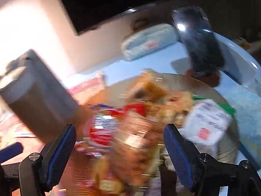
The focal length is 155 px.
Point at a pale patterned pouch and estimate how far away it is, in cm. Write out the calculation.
Pixel: (149, 43)
Endpoints: (144, 28), (153, 52)
Size in the image = sqrt((153 - 144)^2 + (52 - 28)^2) = 26 px
Actual size: about 8.4 cm
Distance = focal length * actual size / size in the image = 155 * 8.4 / 26 = 50.1 cm
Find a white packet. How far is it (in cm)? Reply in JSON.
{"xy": [205, 121], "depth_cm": 15.5}
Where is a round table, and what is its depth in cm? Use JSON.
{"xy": [238, 57], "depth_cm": 24.1}
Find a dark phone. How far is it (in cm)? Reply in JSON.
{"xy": [200, 43], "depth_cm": 28.1}
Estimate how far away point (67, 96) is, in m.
0.33
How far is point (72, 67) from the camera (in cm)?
61.3
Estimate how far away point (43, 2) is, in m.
0.46
